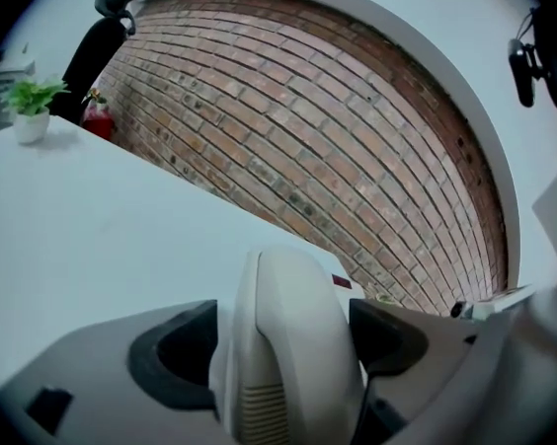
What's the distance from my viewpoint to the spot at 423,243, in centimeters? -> 41cm from the camera.
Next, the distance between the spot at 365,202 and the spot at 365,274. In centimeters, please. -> It's about 28cm.
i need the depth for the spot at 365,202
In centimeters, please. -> 42cm, roughly.
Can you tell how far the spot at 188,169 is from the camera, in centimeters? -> The camera is 51cm from the spot at 188,169.
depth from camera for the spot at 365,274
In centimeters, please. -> The depth is 49cm.
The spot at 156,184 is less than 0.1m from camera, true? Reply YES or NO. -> NO
